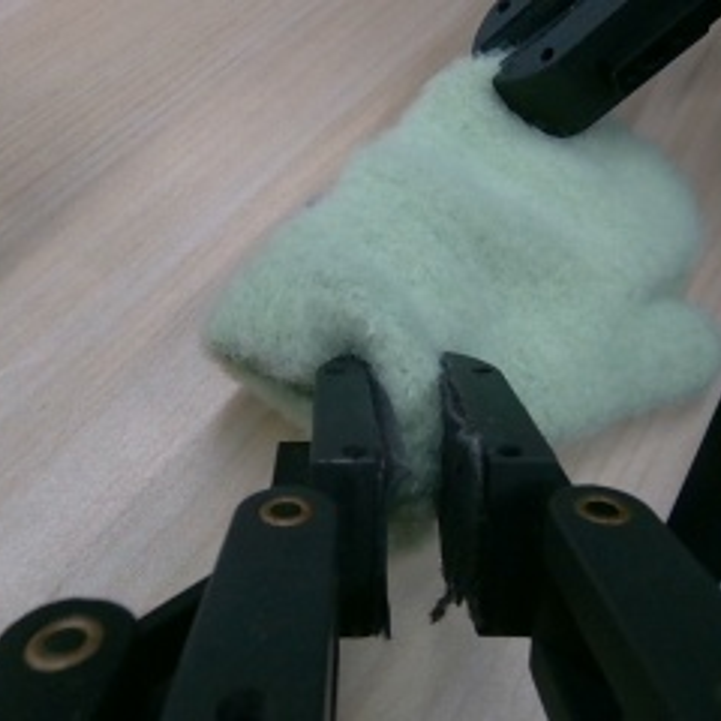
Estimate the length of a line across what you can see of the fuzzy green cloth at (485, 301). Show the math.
True size ≈ 6.1 cm
Edges: (349, 165), (606, 422)
Apparent size = √((606 - 349)² + (422 - 165)²) = 363 px
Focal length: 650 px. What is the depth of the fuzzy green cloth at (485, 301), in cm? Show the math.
Distance = focal length × true size / apparent size = 650 × 6.1 / 363 = 10.9 cm
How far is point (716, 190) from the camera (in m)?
0.173
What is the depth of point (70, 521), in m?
0.106
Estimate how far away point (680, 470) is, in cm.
13.0
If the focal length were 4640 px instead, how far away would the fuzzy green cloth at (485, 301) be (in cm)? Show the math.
Distance = focal length × true size / apparent size = 4640 × 6.1 / 363 = 78.0 cm
